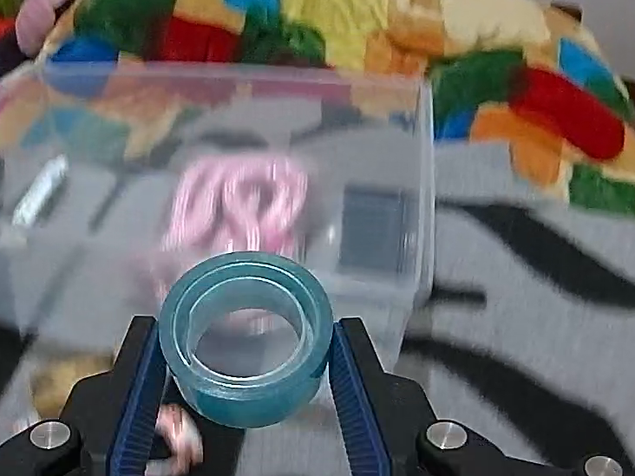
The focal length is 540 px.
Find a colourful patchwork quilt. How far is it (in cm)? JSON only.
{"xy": [520, 79], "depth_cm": 60.1}
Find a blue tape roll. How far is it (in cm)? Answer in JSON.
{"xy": [231, 283], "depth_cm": 12.8}
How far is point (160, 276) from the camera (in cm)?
18.6
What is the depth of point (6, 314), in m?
0.244
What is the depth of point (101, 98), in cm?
33.6
